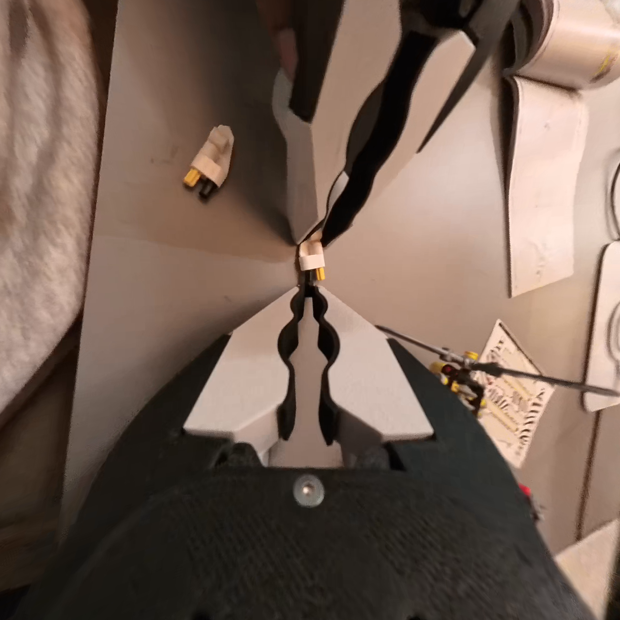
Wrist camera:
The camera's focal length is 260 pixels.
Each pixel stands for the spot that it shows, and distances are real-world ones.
pixel 329,59 → pixel 80,432 length: 17 cm.
estimated depth of pixel 11,457: 15 cm.
range to pixel 3,123: 8 cm.
which farther pixel 67,266 vs pixel 545,13: Pixel 545,13.
